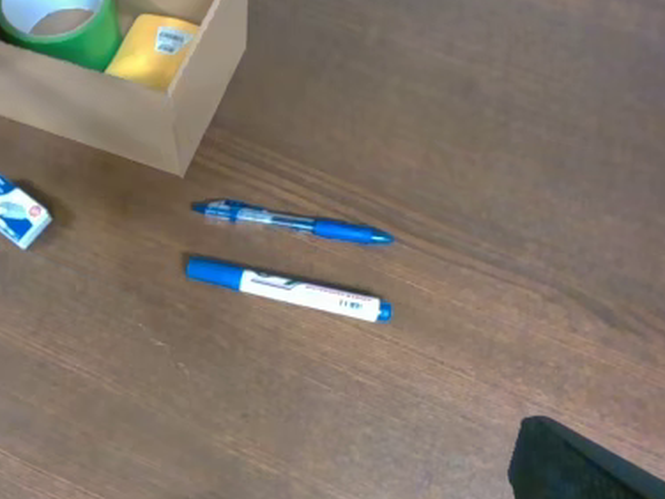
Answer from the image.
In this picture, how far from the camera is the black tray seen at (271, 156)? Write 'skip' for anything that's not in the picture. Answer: skip
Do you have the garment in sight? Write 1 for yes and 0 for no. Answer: 0
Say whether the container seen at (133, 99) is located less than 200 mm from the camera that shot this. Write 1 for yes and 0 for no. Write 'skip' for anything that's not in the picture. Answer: 0
